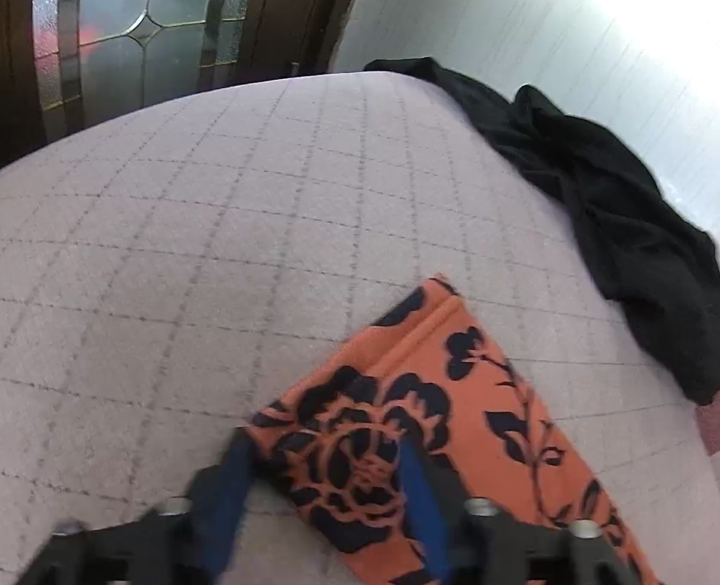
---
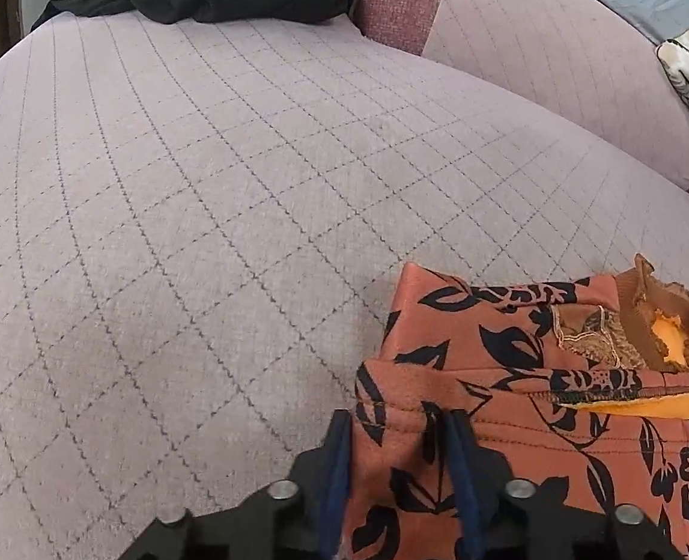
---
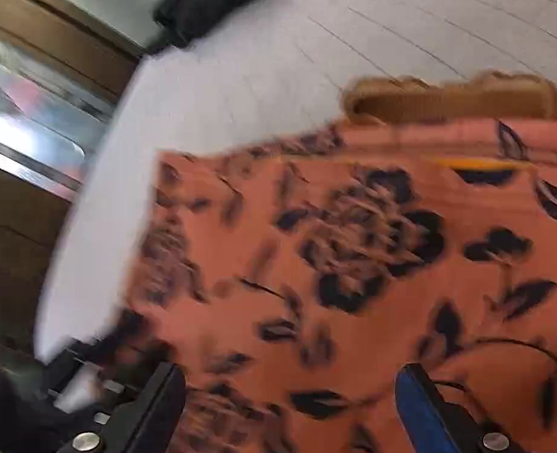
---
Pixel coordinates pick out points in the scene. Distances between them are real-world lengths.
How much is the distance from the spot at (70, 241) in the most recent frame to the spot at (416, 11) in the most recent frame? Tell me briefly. Estimated: 60.3 cm.
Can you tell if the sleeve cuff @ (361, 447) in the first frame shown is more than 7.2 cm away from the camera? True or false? True
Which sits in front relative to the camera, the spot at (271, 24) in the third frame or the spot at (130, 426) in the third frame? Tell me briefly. I'd say the spot at (130, 426) in the third frame.
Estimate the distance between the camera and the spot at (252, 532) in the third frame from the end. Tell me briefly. About 8.9 cm from the camera.
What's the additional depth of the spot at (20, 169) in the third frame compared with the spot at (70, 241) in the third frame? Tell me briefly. By about 32.2 cm.
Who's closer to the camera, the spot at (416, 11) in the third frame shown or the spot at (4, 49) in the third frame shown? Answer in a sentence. The spot at (416, 11) in the third frame shown sits closer.
